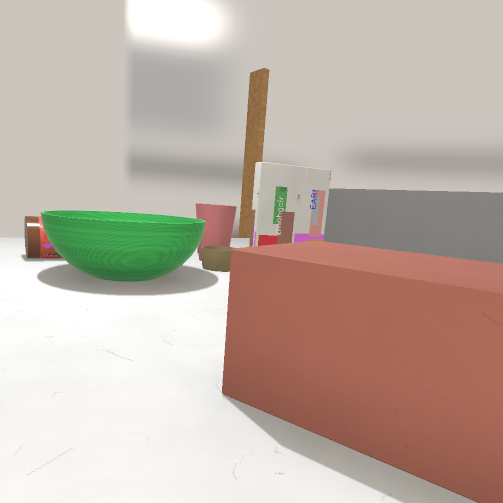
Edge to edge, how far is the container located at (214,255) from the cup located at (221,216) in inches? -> 0.8 in.
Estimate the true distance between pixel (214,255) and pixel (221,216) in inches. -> 3.5 in.
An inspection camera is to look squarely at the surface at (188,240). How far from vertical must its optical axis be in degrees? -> 72°.
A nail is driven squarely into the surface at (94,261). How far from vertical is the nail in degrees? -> 51°.
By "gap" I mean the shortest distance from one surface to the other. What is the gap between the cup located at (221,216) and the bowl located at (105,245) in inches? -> 2.6 in.
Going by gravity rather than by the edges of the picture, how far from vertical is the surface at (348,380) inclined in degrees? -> 0°.
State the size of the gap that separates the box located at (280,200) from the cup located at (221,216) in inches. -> 1.5 in.
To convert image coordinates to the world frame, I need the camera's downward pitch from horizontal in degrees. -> 7°.
